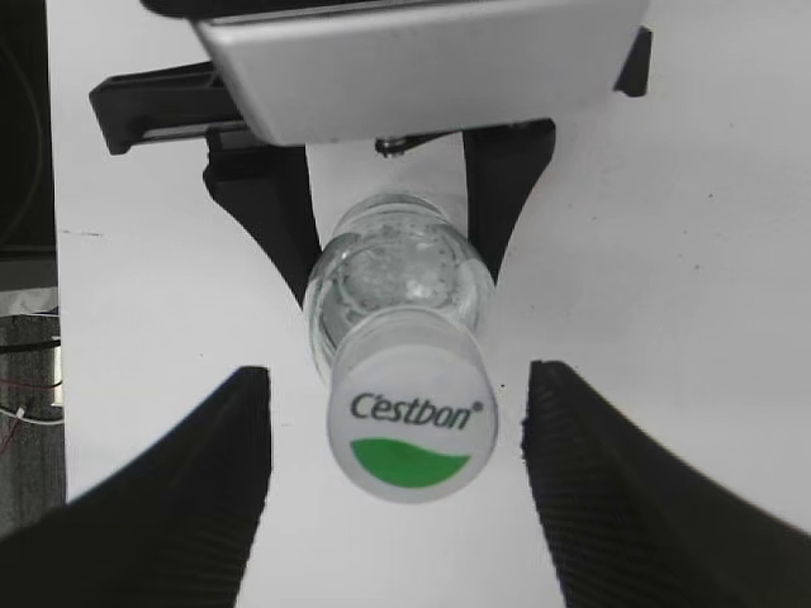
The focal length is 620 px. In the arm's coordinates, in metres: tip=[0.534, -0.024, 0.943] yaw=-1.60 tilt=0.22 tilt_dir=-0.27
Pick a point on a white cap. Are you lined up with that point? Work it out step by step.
White cap: pixel (409, 424)
Spot straight below the gripper: (402, 411)
Error right in the image ≈ 0.001 m
Error up in the image ≈ 0.001 m
Image right, in the arm's axes = (cos(yaw), sin(yaw)) = (cos(-1.60), sin(-1.60)) = (-0.029, -1.000)
Image up, in the arm's axes = (-sin(yaw), cos(yaw)) = (1.000, -0.029)
Move = error right × image right + error up × image up = 0.001 × (-0.029, -1.000) + 0.001 × (1.000, -0.029) = (0.001, -0.001) m
New position = tip + move = (0.534, -0.024) + (0.001, -0.001) = (0.535, -0.025) m
Distance to move = √(0.001² + (-0.001)²) = 0.001 m
Lined up (within 0.02 m)? 0.001 < 0.02, so yes
